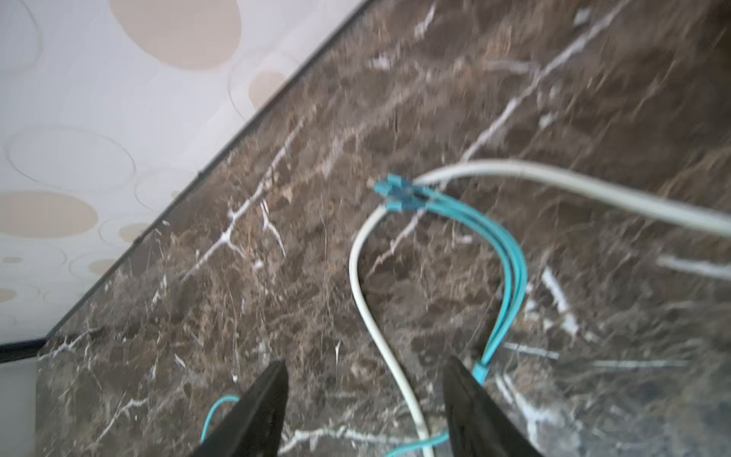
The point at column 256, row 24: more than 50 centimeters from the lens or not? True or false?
false
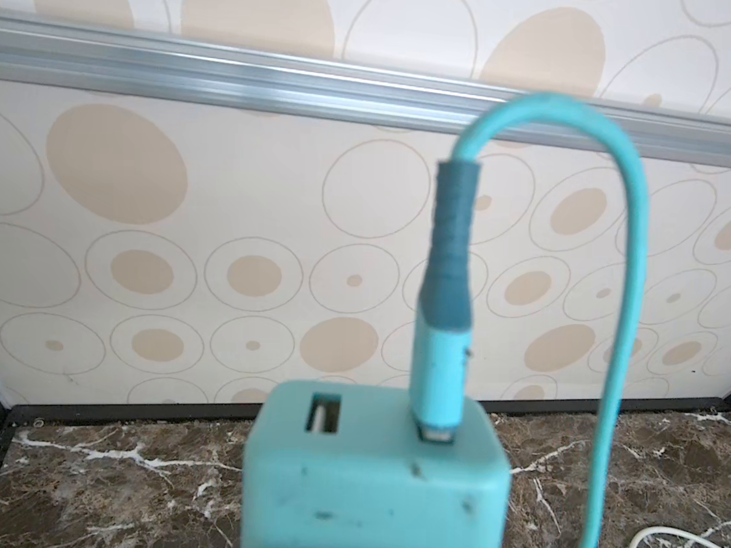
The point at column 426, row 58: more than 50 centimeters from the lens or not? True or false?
false
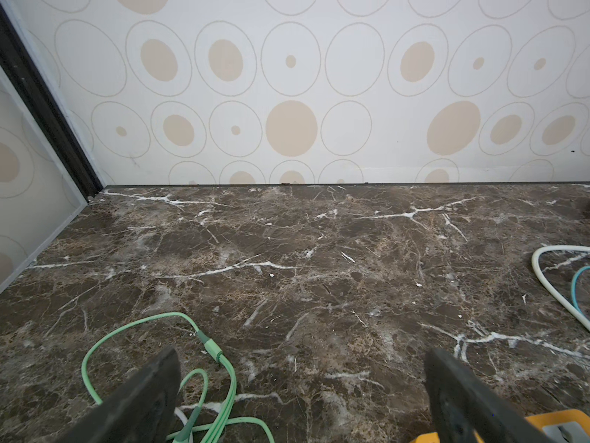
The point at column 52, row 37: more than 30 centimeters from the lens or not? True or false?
true
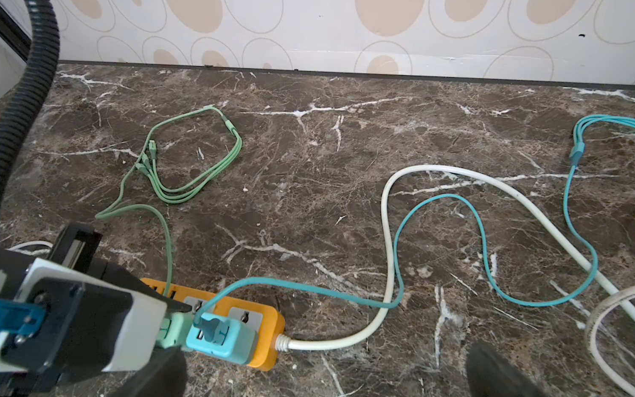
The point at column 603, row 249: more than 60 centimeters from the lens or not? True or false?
false
